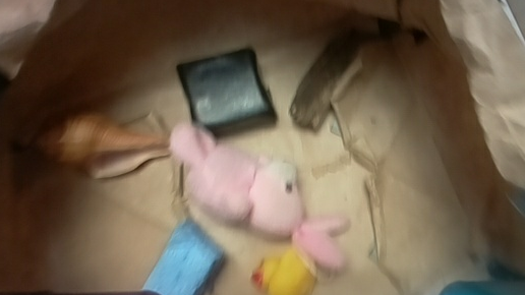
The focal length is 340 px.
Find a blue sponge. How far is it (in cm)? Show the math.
Position in the image: (192, 259)
Opposite edges: (162, 254), (205, 285)
Size in pixels = sqrt((205 - 162)^2 + (285 - 254)^2) = 53 px
Physical size ≈ 2.8 cm
Depth = focal length * physical size / size in pixels = 340 * 2.8 / 53 = 18.0 cm
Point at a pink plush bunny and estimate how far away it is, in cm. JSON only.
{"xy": [239, 186], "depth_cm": 17.3}
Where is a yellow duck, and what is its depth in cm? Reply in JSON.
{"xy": [285, 277], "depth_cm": 18.2}
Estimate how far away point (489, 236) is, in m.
0.181
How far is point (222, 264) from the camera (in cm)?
19.8
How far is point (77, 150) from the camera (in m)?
0.181
